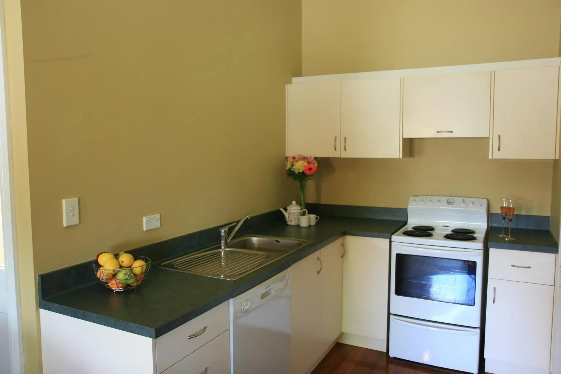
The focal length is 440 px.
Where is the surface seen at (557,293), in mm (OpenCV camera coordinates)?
(1660, 640, 2635)

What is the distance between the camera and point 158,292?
1.81 metres

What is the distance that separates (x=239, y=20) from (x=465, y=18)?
169cm

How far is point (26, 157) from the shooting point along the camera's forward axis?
1625mm

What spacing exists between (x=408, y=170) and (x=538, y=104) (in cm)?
103

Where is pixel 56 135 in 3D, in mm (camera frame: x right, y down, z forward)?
(-879, -203, 1728)

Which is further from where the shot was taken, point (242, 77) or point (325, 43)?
point (325, 43)

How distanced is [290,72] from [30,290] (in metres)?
2.59

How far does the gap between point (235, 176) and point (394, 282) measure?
1.31 meters

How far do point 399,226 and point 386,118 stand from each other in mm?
810

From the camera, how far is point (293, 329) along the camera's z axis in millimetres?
2471

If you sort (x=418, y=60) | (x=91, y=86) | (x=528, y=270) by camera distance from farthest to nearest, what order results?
(x=418, y=60) → (x=528, y=270) → (x=91, y=86)

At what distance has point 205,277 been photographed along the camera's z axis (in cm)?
202

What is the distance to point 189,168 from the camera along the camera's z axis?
2459mm

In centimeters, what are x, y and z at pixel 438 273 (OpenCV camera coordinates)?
(104, 57, 290)

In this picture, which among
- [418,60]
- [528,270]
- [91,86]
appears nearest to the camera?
[91,86]

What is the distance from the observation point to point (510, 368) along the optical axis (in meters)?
2.84

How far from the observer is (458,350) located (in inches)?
113

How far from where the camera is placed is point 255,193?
10.4 feet

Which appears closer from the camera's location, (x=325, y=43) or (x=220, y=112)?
(x=220, y=112)

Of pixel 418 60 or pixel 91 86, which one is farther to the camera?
pixel 418 60

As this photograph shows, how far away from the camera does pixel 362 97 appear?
10.7 feet

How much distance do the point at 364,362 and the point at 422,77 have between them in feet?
6.67
